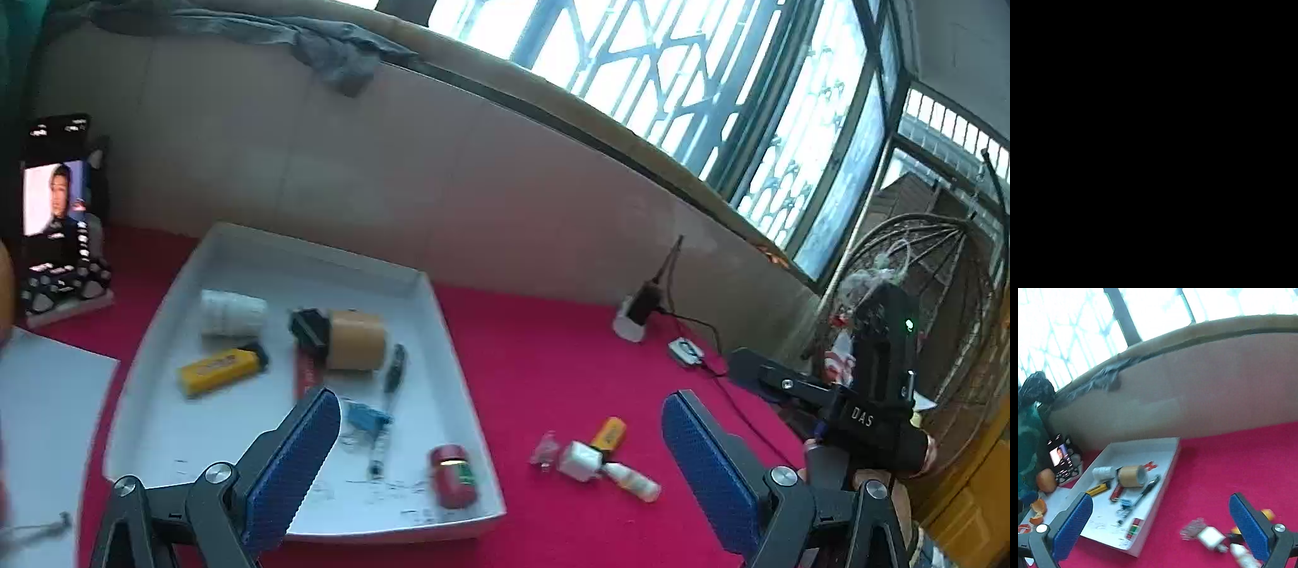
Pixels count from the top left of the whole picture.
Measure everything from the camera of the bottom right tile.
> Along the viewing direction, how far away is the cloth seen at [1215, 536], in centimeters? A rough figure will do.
The depth is 19 centimeters.
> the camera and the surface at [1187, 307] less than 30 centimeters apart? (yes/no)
No
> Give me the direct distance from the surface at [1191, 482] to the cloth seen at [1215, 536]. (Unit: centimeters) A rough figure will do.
Close to 15 centimeters.
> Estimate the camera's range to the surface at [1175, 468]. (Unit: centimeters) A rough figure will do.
39 centimeters, roughly.
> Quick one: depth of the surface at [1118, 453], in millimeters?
Around 533 millimeters.
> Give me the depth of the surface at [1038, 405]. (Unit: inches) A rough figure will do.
Approximately 23 inches.
